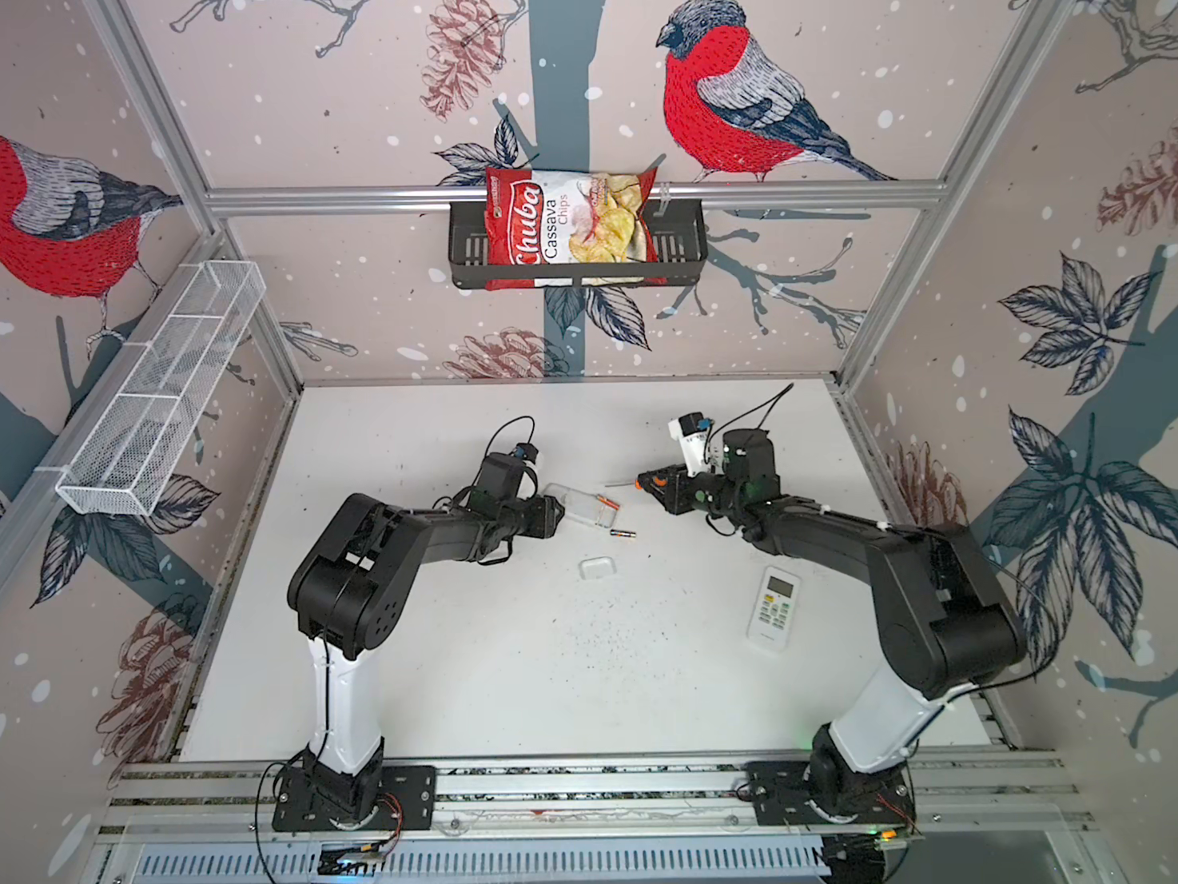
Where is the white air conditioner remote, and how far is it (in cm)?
(773, 611), 89.4 cm
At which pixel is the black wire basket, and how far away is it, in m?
(682, 233), 0.961 m
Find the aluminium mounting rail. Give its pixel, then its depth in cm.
(966, 793), 75.8 cm
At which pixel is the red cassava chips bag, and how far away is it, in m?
(532, 218), 0.884 m
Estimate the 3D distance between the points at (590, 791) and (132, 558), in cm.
69.8
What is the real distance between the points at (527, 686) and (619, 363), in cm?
68.9
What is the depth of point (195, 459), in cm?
95.8
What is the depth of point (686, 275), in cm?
93.7
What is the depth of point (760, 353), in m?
1.237
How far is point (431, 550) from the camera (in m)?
0.634
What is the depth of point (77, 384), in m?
0.720
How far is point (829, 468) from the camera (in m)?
1.090
